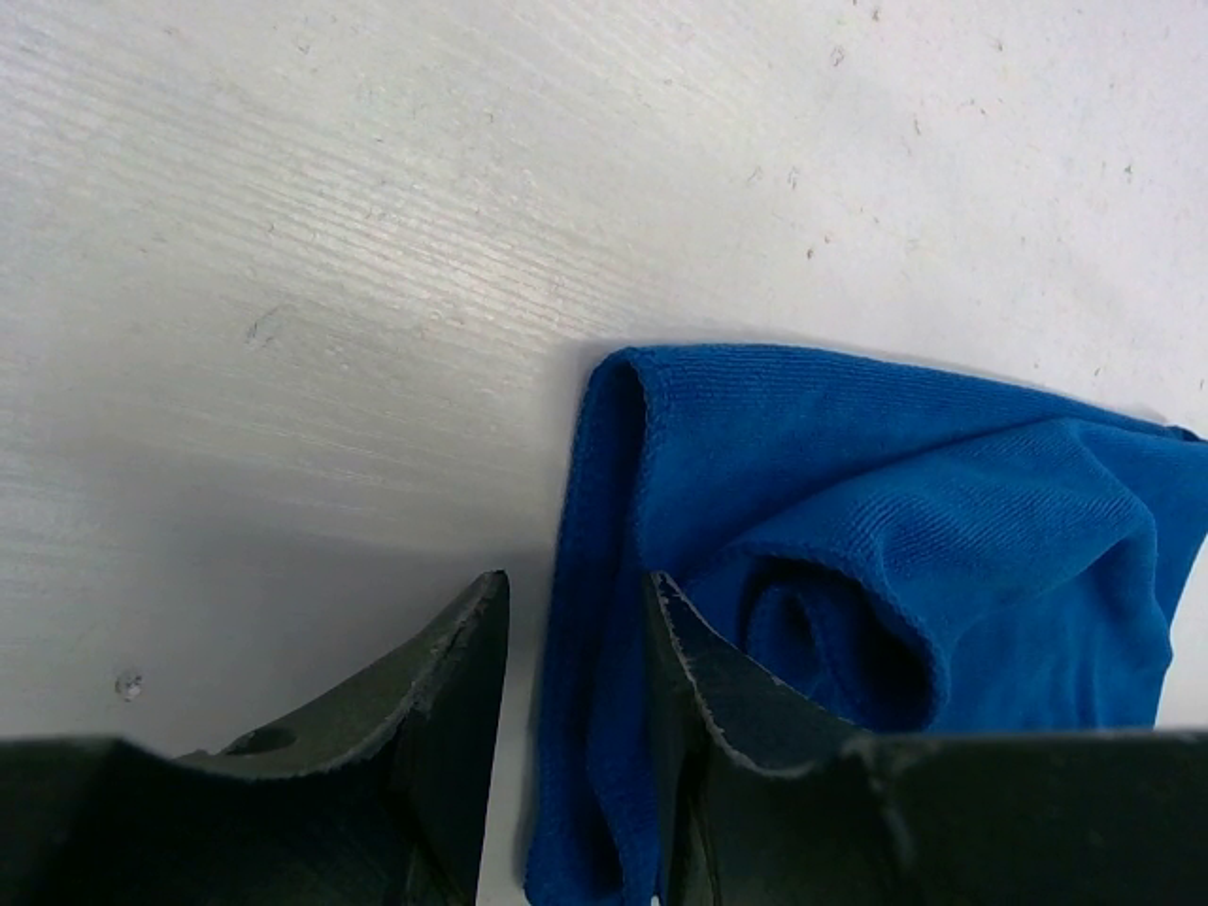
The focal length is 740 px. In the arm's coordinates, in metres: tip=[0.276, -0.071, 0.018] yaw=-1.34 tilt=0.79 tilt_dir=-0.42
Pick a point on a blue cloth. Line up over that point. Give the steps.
Blue cloth: at (950, 552)
Where the gripper would land: (562, 571)
Offset right in the image ≈ 0.085 m
Offset up in the image ≈ -0.001 m
Image right, in the arm's axes = (cos(yaw), sin(yaw)) = (cos(-1.34), sin(-1.34)) = (0.229, -0.973)
Image up, in the arm's axes = (-sin(yaw), cos(yaw)) = (0.973, 0.229)
Move = offset right × image right + offset up × image up = 0.085 × (0.229, -0.973) + (-0.001) × (0.973, 0.229) = (0.018, -0.083) m
New position = tip + move = (0.276, -0.071) + (0.018, -0.083) = (0.294, -0.154) m
Length of the move = √(0.018² + (-0.083)²) = 0.085 m
Lined up before moving (within 0.02 m)? 0.085 ≥ 0.02, so no
